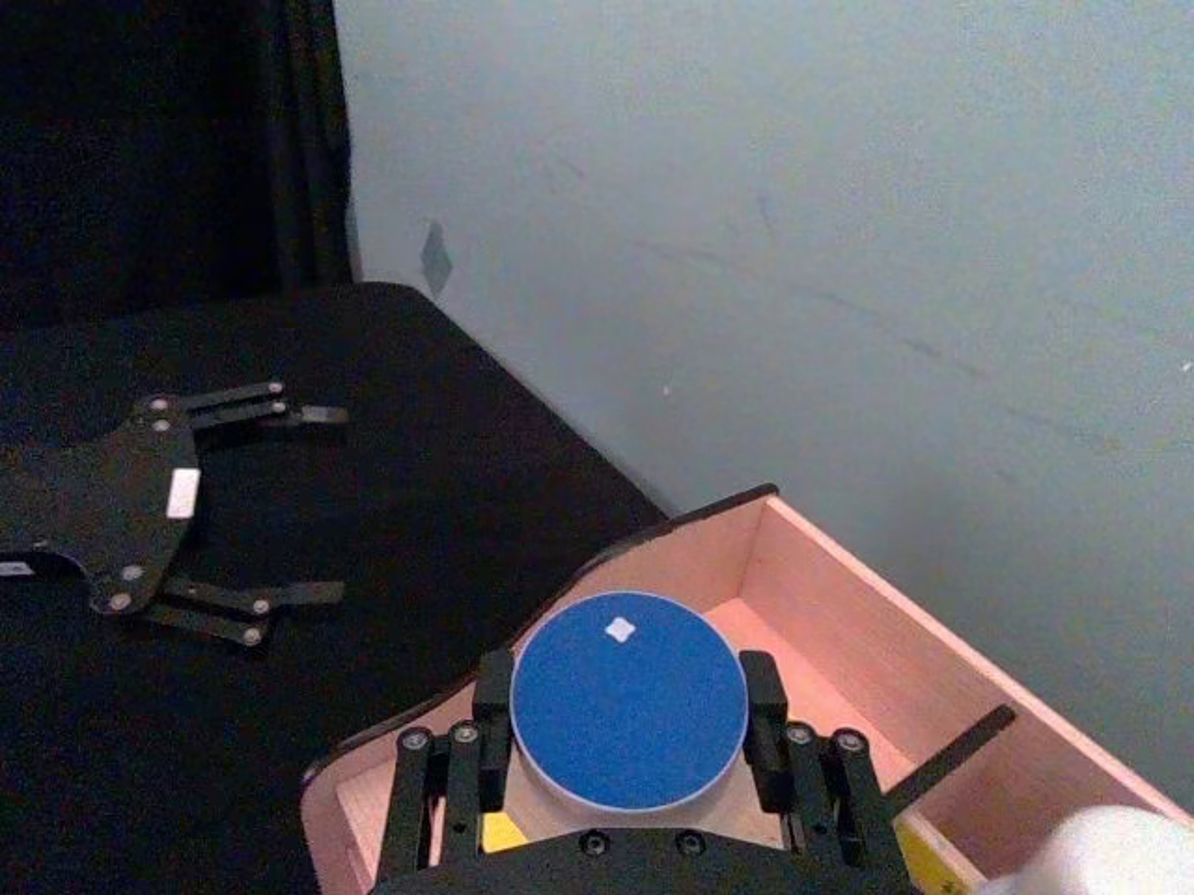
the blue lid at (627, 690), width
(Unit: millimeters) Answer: Approximately 46 mm.
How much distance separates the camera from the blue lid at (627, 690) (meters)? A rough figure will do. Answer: Approximately 0.15 m.
